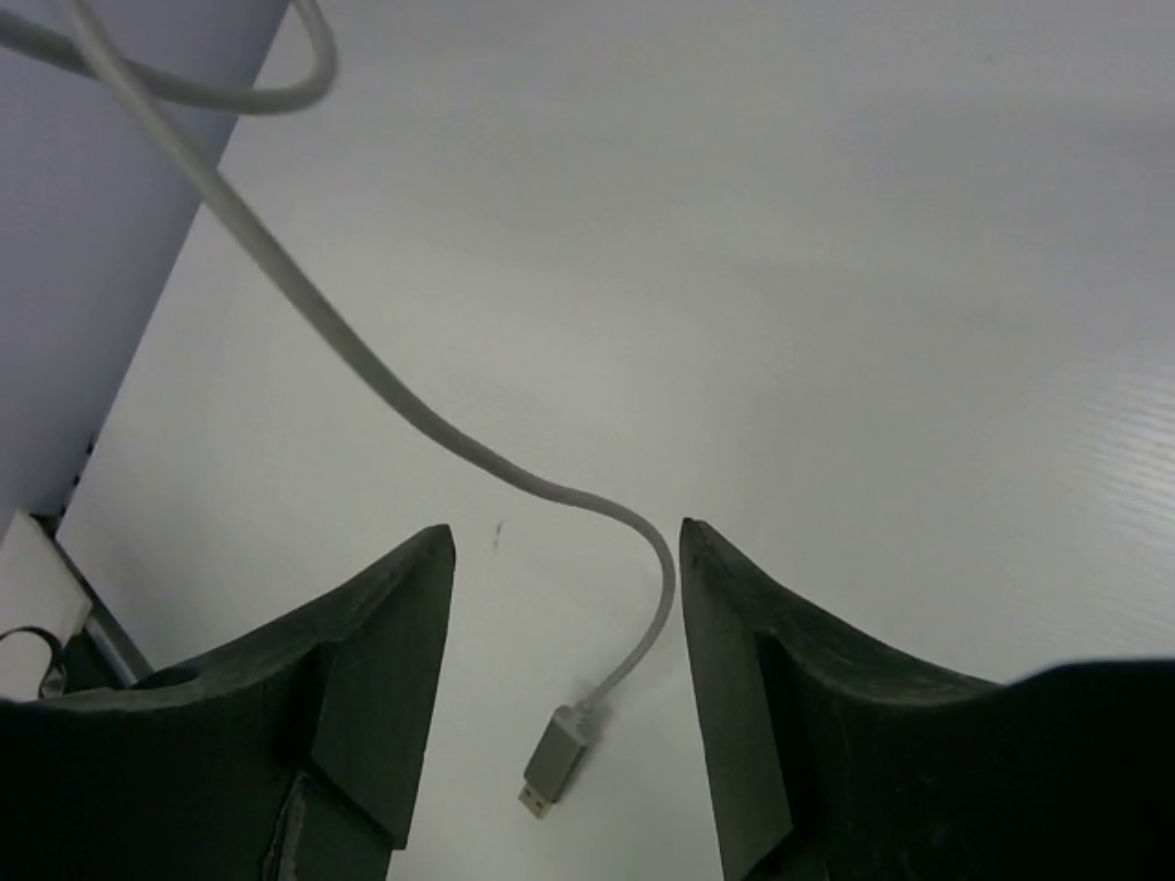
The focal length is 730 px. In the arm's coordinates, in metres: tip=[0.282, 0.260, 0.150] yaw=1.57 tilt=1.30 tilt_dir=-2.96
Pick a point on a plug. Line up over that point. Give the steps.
Plug: at (551, 757)
Where the gripper would land: (780, 613)
Error right in the image ≈ -0.090 m
Error up in the image ≈ -0.046 m
Image right, in the arm's axes = (cos(yaw), sin(yaw)) = (cos(1.57), sin(1.57)) = (0.001, 1.000)
Image up, in the arm's axes = (-sin(yaw), cos(yaw)) = (-1.000, 0.001)
Move = error right × image right + error up × image up = -0.090 × (0.001, 1.000) + (-0.046) × (-1.000, 0.001) = (0.046, -0.090) m
New position = tip + move = (0.282, 0.260) + (0.046, -0.090) = (0.328, 0.170) m
Length of the move = √(0.046² + (-0.090)²) = 0.101 m
Lined up already (within 0.02 m)? 0.101 ≥ 0.02, so no
